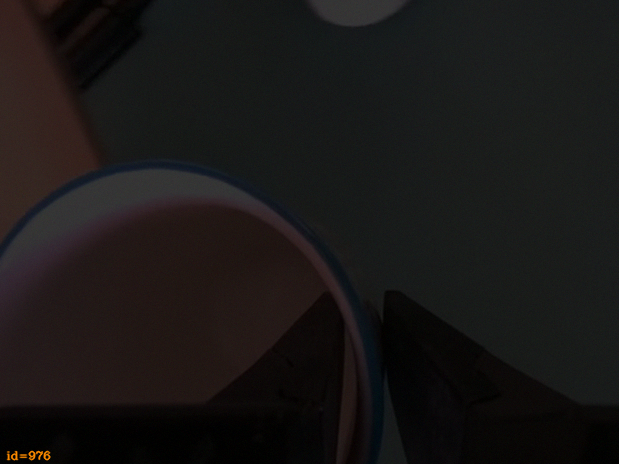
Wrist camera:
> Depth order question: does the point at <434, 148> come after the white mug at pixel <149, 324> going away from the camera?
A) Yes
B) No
A) Yes
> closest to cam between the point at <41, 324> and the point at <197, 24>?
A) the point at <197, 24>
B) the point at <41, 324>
B) the point at <41, 324>
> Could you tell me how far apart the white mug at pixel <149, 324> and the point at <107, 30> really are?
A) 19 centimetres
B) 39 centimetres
B) 39 centimetres
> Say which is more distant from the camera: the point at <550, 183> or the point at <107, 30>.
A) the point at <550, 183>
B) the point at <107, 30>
B) the point at <107, 30>
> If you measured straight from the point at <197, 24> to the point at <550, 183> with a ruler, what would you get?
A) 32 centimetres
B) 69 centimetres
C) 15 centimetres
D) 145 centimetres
A) 32 centimetres
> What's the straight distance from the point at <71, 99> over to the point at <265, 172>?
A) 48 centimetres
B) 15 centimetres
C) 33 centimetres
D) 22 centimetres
B) 15 centimetres
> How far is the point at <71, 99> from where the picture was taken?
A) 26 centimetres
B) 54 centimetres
A) 26 centimetres
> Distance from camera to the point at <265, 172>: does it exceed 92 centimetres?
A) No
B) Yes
A) No
